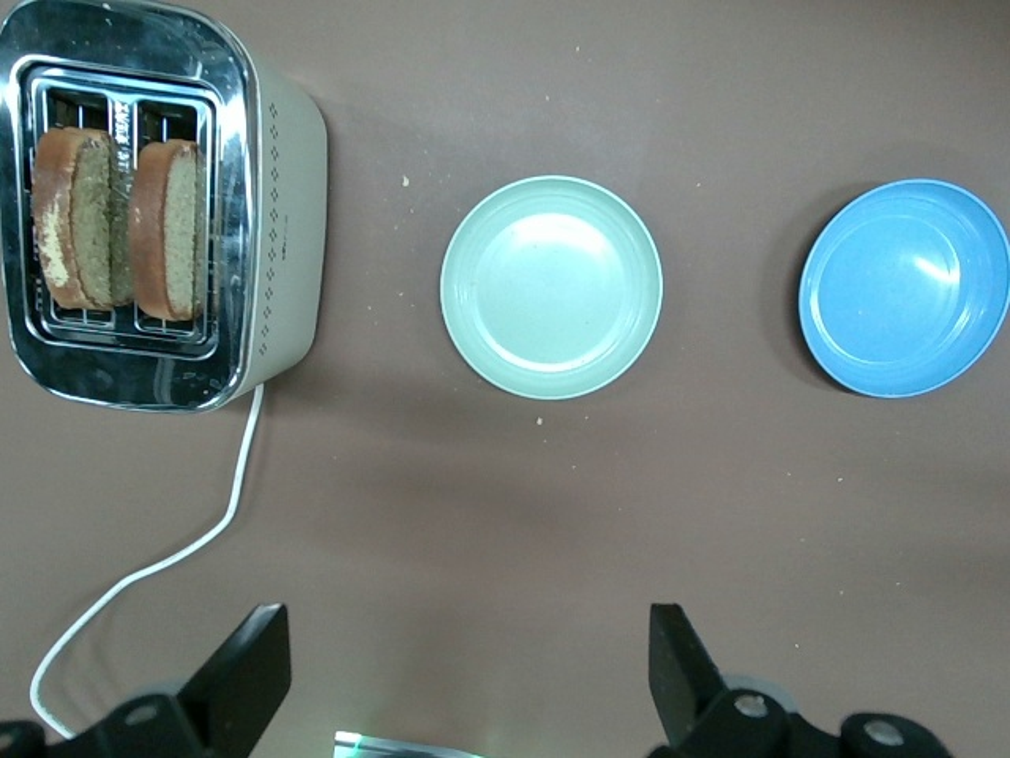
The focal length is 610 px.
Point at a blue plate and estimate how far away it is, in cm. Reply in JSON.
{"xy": [901, 285], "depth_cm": 56.9}
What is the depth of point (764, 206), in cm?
55.9
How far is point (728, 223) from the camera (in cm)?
56.2
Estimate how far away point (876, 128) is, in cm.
54.7
